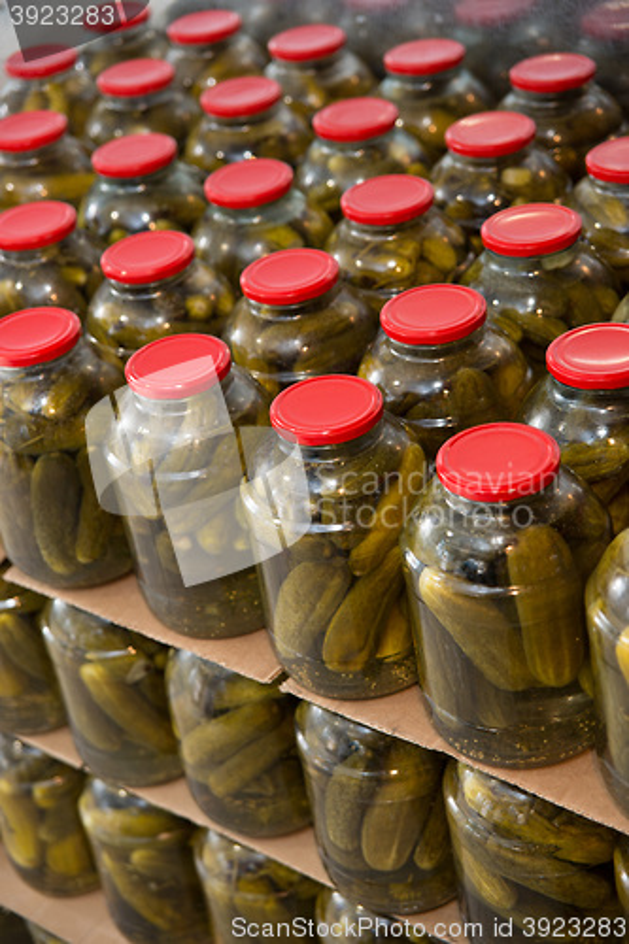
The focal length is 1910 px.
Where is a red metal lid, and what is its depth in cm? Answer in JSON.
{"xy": [497, 463], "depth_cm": 134.4}
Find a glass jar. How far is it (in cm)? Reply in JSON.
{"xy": [505, 597], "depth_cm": 133.6}
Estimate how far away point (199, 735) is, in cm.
172.5
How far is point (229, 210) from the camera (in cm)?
177.3
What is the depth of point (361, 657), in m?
1.477
